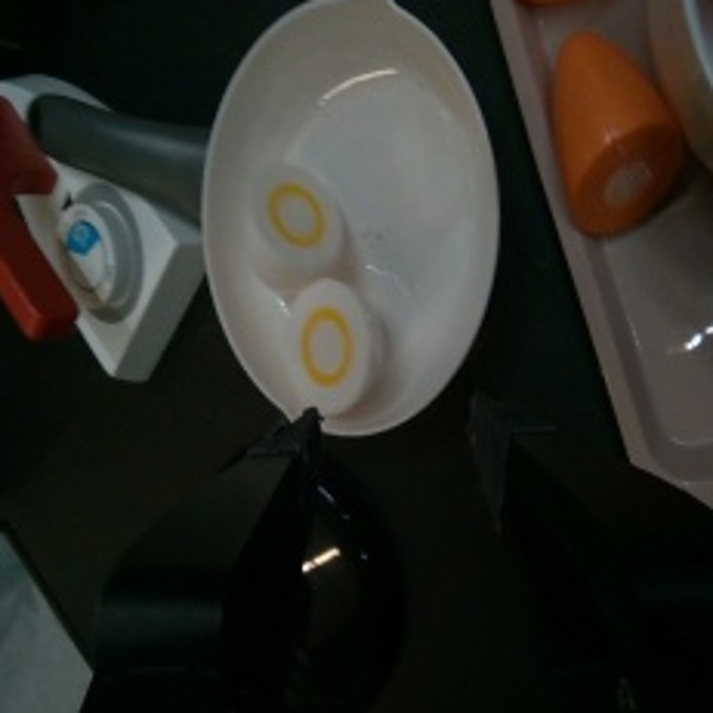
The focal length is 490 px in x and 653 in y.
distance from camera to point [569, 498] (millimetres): 86
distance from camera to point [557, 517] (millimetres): 91
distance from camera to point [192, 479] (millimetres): 316
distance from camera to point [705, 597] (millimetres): 68
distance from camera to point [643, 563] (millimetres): 70
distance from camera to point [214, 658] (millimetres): 70
